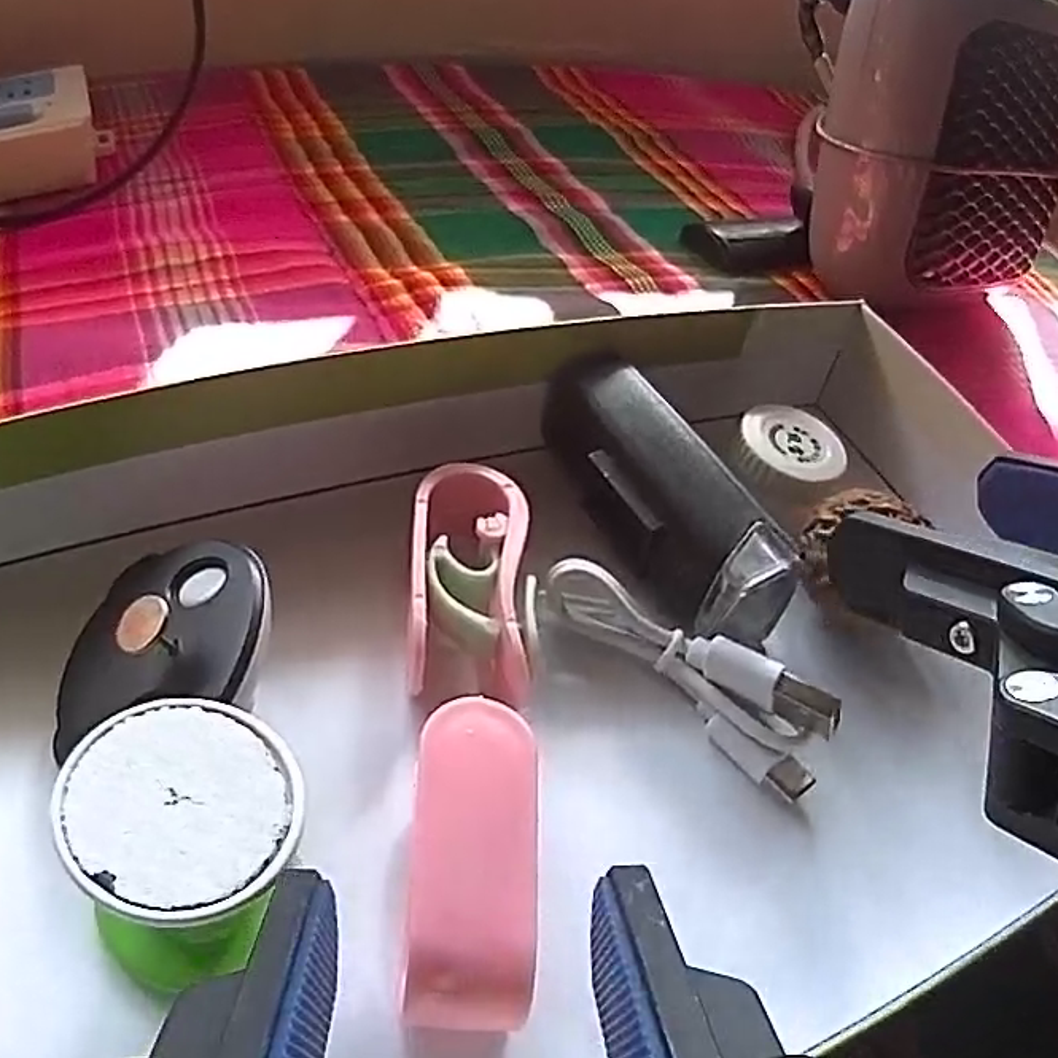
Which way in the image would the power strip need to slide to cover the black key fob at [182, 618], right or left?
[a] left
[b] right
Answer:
b
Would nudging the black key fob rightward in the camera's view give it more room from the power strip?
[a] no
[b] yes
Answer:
b
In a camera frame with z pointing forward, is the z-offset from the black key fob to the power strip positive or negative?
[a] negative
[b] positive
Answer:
b
